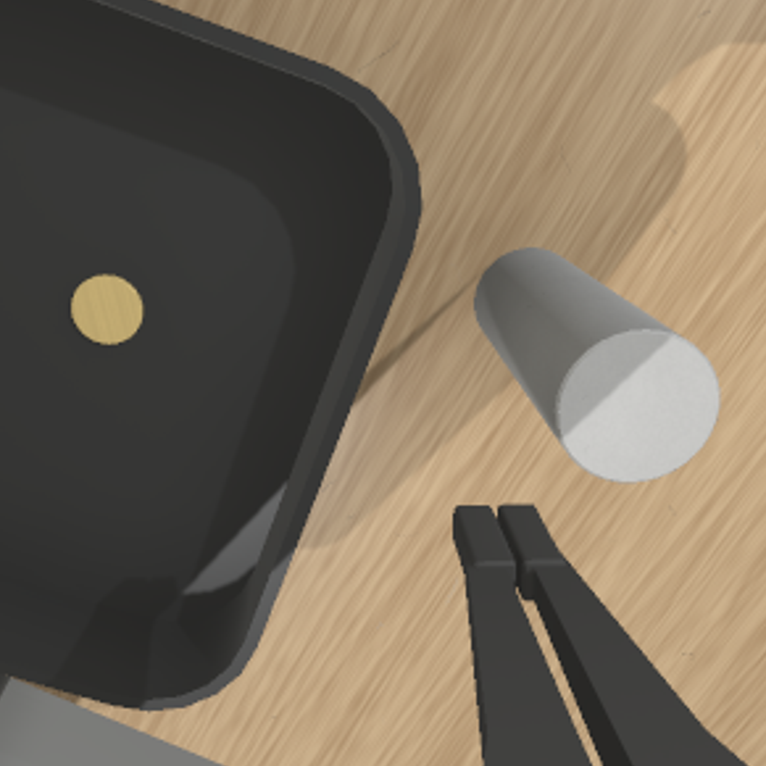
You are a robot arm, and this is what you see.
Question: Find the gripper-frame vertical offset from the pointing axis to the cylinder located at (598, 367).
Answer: up: 22 mm

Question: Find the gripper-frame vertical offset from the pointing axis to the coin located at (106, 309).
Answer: up: 11 mm

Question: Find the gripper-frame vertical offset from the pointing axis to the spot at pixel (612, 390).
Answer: up: 17 mm

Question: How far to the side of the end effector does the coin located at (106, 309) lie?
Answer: left: 87 mm

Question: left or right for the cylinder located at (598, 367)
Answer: right

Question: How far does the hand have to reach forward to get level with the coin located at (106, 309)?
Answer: 96 mm

